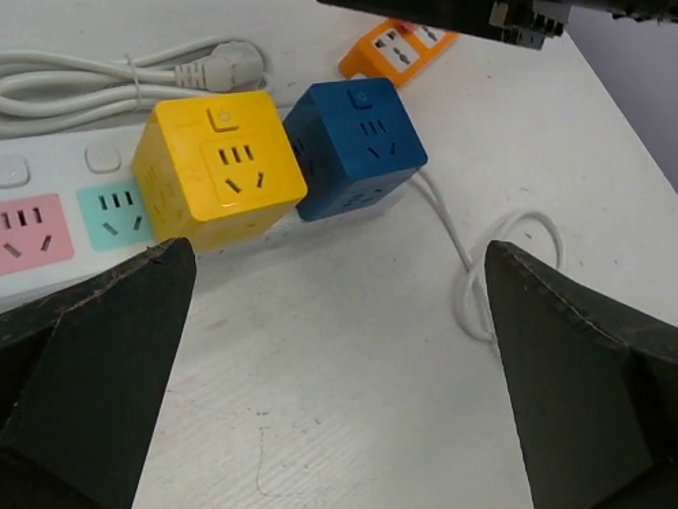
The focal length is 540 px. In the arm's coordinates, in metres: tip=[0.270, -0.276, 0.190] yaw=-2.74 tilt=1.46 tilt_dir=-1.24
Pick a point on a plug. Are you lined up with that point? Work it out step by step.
Plug: pixel (217, 172)
Going straight down, the gripper lands at: (179, 375)
Gap right in the picture ≈ -0.018 m, ignoring height (the point only appears right of the landing spot because of the viewpoint)
Gap up in the picture ≈ 0.067 m
Picture right, in the arm's axes = (cos(yaw), sin(yaw)) = (cos(-2.74), sin(-2.74)) = (-0.920, -0.391)
Picture up, in the arm's axes = (-sin(yaw), cos(yaw)) = (0.391, -0.920)
Move = gap right · picture right + gap up · picture up = -0.018 · (-0.920, -0.391) + 0.067 · (0.391, -0.920) = (0.043, -0.055) m
New position = tip + move = (0.270, -0.276) + (0.043, -0.055) = (0.313, -0.331) m
Distance to move = √(0.043² + (-0.055)²) = 0.070 m
Lined up (within 0.02 m)? 0.070 ≥ 0.02, so no
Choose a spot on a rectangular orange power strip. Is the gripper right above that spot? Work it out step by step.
Rectangular orange power strip: pixel (396, 49)
Going straight down, the gripper lands at: (179, 375)
Gap right in the picture ≈ 0.114 m
Gap up in the picture ≈ 0.257 m
Picture right, in the arm's axes = (cos(yaw), sin(yaw)) = (cos(-2.74), sin(-2.74)) = (-0.920, -0.391)
Picture up, in the arm's axes = (-sin(yaw), cos(yaw)) = (0.391, -0.920)
Move = gap right · picture right + gap up · picture up = 0.114 · (-0.920, -0.391) + 0.257 · (0.391, -0.920) = (-0.004, -0.281) m
New position = tip + move = (0.270, -0.276) + (-0.004, -0.281) = (0.266, -0.557) m
Distance to move = √((-0.004)² + (-0.281)²) = 0.281 m
Lined up (within 0.02 m)? 0.281 ≥ 0.02, so no
